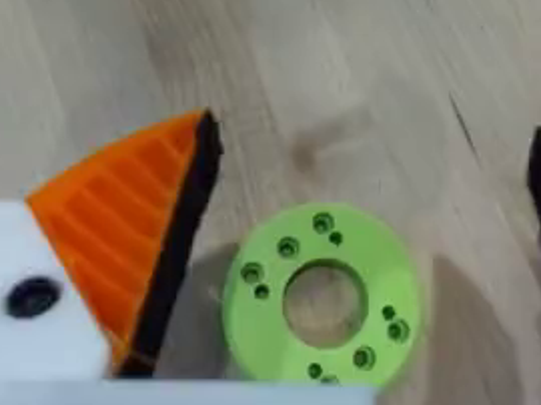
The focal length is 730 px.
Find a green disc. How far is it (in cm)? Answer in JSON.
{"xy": [333, 235], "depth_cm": 33.3}
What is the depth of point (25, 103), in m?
0.342
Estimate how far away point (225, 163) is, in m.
0.350
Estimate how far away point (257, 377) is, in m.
0.308
